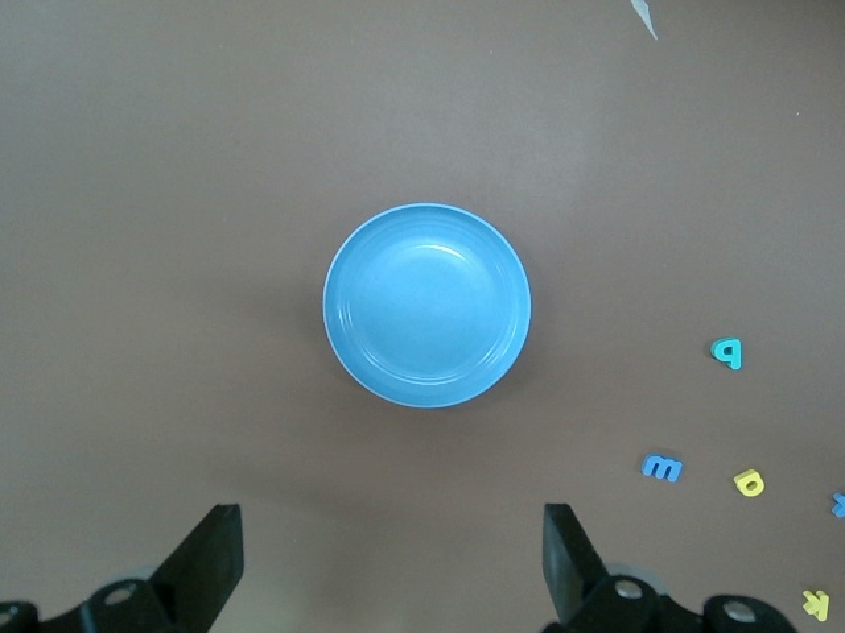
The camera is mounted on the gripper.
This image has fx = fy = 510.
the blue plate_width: 7.7 in.
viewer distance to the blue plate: 19.7 in.
